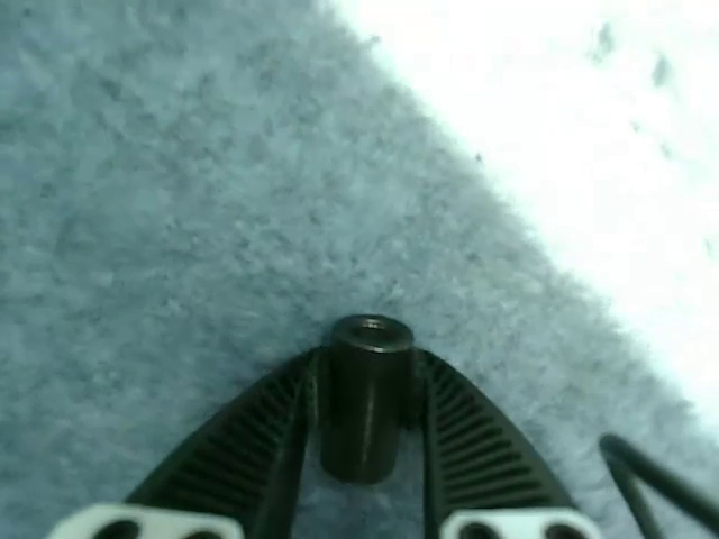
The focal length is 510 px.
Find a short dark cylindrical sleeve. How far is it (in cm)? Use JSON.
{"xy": [365, 405], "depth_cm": 10.3}
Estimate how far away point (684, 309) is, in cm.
10.8
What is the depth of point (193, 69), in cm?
9.4
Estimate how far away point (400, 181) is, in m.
0.10
